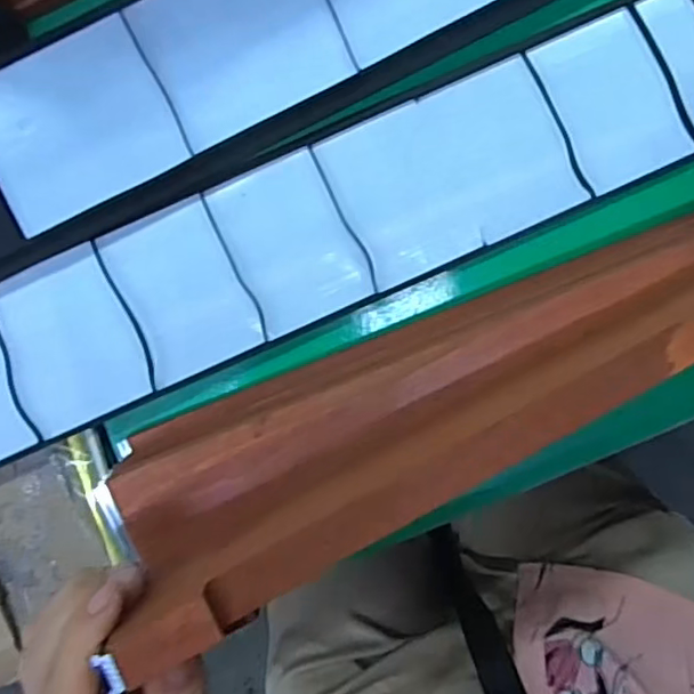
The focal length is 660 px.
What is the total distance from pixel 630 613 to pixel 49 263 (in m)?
0.42

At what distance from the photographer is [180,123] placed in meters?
0.33

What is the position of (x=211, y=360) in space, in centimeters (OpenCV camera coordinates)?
(-7.4, 0.5, 35.0)

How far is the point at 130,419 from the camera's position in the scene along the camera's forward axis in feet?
1.15

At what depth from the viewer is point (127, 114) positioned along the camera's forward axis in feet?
1.09

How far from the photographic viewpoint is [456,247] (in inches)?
14.08

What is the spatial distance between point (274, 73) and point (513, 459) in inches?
9.09

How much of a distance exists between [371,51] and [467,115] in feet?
0.21

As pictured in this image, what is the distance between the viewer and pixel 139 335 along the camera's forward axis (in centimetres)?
34.4

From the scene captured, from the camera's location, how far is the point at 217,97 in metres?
0.33

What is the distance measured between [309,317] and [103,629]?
18.4cm

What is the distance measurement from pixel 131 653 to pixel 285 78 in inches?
10.71

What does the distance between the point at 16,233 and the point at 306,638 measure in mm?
356

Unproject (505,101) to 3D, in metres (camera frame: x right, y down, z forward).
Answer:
(0.084, -0.136, 0.354)

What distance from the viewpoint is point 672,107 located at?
0.36m

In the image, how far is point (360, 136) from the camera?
35.1 centimetres

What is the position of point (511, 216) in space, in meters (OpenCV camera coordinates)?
(0.087, -0.073, 0.359)

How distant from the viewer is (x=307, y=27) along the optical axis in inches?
13.17
